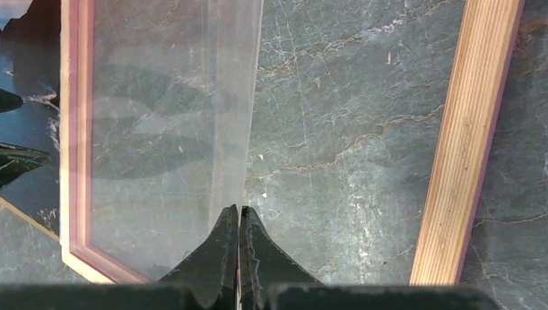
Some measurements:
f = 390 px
Depth reading at the surface at (532, 46)?
[A] 112 millimeters
[B] 163 millimeters
B
Depth reading at the surface at (432, 150)?
[A] 44 millimeters
[B] 186 millimeters
[C] 22 millimeters
[D] 91 millimeters
B
Depth reading at the surface at (470, 137)?
[A] 286 millimeters
[B] 160 millimeters
[C] 512 millimeters
B
Depth reading at the surface at (466, 7)?
[A] 234 millimeters
[B] 163 millimeters
B
